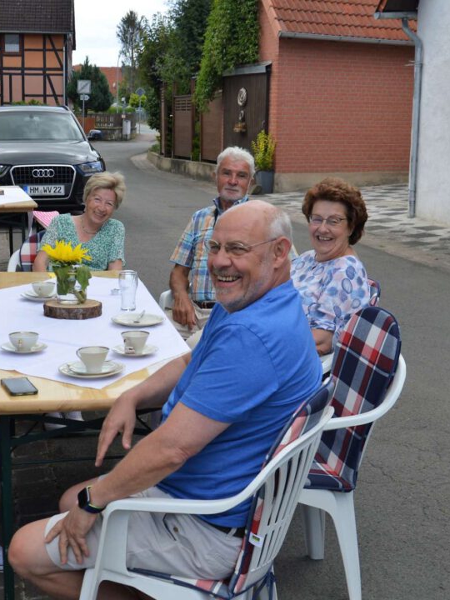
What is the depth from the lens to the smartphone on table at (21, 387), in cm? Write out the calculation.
Edges: (3, 388), (34, 385)
True span across the line of sight: about 10.5 cm
Span in pixels = sqrt((34 - 3)^2 + (388 - 385)^2) = 31 px
Focal length: about 900 px
Distance from the camera = focal length * true span / span in pixels = 900 * 10.5 / 31 = 304.8 cm
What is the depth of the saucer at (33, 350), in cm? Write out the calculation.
Edges: (0, 348), (46, 348)
True span across the line of sight: about 18.1 cm
Span in pixels = 46 - 0 = 46 px
Distance from the camera = focal length * true span / span in pixels = 900 * 18.1 / 46 = 354.1 cm
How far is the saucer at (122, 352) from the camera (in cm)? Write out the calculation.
Edges: (113, 351), (158, 348)
True span across the line of sight: about 17.5 cm
Span in pixels = sqrt((158 - 113)^2 + (351 - 348)^2) = 45 px
Distance from the camera = focal length * true span / span in pixels = 900 * 17.5 / 45 = 350.0 cm
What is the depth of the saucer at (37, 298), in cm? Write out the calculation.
Edges: (23, 293), (55, 298)
True span across the line of sight: about 16.5 cm
Span in pixels = sqrt((55 - 23)^2 + (298 - 293)^2) = 32 px
Distance from the camera = focal length * true span / span in pixels = 900 * 16.5 / 32 = 464.1 cm
